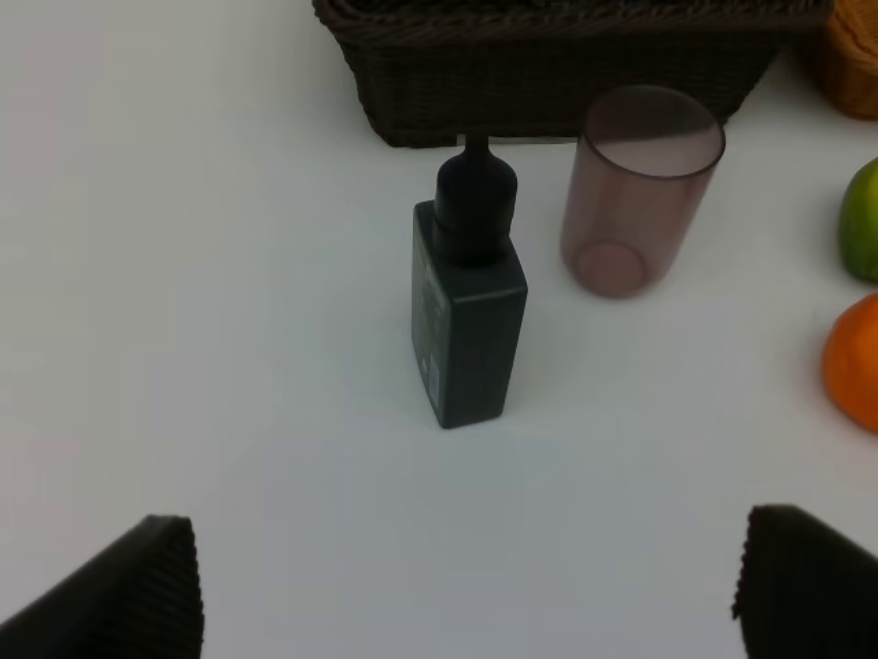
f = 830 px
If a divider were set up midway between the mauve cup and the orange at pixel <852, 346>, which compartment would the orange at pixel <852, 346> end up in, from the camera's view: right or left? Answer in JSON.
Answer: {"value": "right"}
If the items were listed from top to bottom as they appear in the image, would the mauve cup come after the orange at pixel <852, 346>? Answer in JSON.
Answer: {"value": "no"}
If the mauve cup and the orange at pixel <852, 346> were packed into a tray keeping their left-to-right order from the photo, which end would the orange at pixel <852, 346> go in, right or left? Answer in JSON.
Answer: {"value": "right"}
